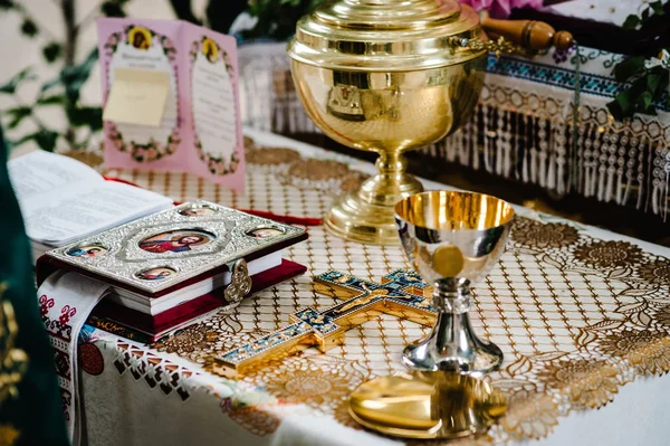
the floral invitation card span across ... 0.2 metres
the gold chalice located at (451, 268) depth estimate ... 1.1 metres
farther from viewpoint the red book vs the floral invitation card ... The floral invitation card
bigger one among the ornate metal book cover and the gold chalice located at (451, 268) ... The ornate metal book cover
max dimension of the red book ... 0.2 metres
